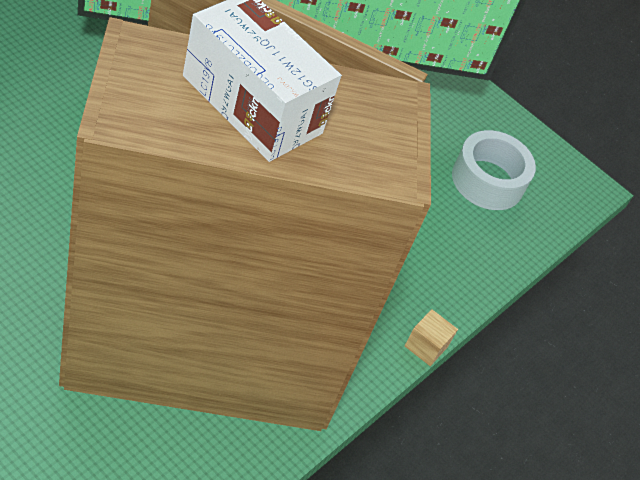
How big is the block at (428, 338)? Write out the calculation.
Physical size ~ 5.6 cm
Endpoints: (416, 355), (444, 319)
Apparent size = sqrt((444 - 416)**2 + (355 - 319)**2) = 46 px
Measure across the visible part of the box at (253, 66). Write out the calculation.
Physical size ~ 14.6 cm
Endpoints: (199, 12), (320, 133)
Apparent size = sqrt((320 - 199)**2 + (133 - 12)**2) = 171 px
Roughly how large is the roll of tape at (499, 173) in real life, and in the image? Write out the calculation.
Physical size ~ 10.2 cm
Endpoints: (459, 153), (526, 187)
Apparent size = sqrt((526 - 459)**2 + (187 - 153)**2) = 75 px
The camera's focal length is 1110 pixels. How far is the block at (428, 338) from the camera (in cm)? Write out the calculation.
Distance from the camera = focal length * physical size / apparent size = 1110 * 5.6 / 46 = 135.1 cm
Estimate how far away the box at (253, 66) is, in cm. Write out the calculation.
Distance from the camera = focal length * physical size / apparent size = 1110 * 14.6 / 171 = 94.8 cm
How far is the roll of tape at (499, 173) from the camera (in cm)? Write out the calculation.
Distance from the camera = focal length * physical size / apparent size = 1110 * 10.2 / 75 = 151.0 cm
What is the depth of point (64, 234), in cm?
136.0
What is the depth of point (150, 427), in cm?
122.7
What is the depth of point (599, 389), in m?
2.152
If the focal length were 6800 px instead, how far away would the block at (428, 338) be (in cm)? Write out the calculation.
Distance from the camera = focal length * physical size / apparent size = 6800 * 5.6 / 46 = 827.8 cm
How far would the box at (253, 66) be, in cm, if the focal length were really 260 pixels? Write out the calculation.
Distance from the camera = focal length * physical size / apparent size = 260 * 14.6 / 171 = 22.2 cm
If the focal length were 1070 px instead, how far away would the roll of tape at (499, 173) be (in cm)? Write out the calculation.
Distance from the camera = focal length * physical size / apparent size = 1070 * 10.2 / 75 = 145.5 cm
